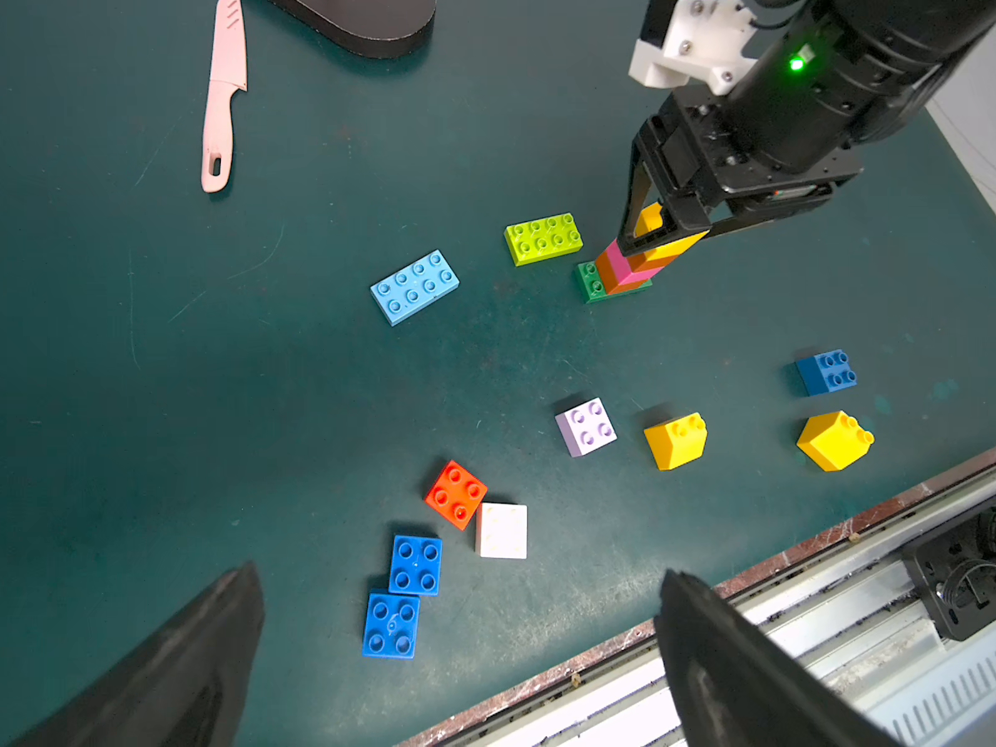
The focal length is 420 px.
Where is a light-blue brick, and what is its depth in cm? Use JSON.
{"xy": [406, 291], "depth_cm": 32.1}
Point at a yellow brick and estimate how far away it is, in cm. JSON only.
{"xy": [836, 440], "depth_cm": 33.3}
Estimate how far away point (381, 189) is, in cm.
34.9
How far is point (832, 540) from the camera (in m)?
0.34
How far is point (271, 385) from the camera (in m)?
0.29
